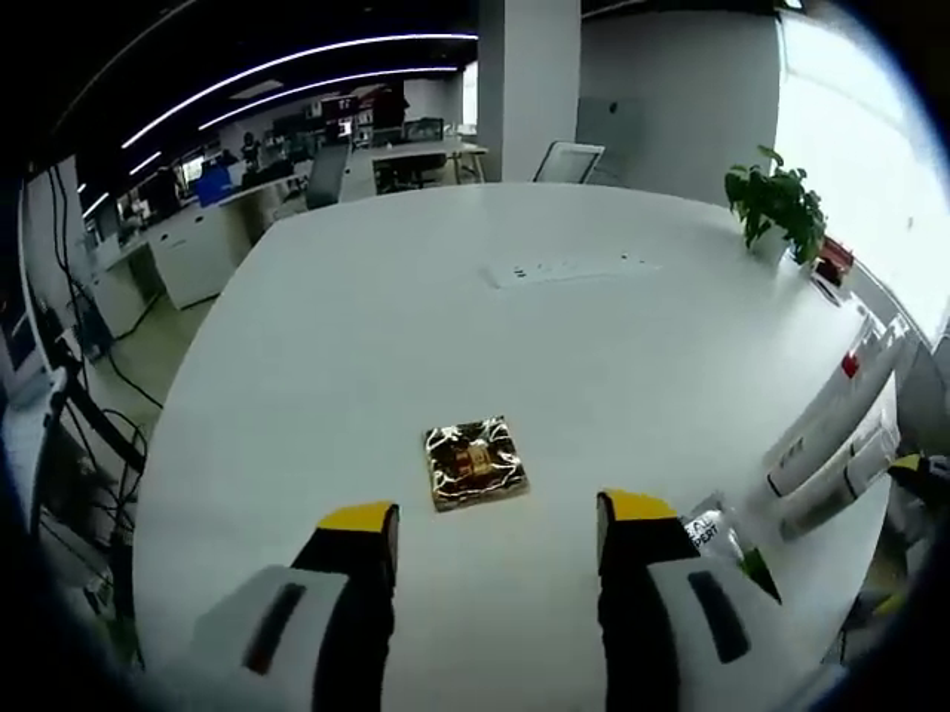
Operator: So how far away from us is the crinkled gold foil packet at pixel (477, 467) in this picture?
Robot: 205 millimetres
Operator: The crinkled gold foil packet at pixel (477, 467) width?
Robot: 63 millimetres
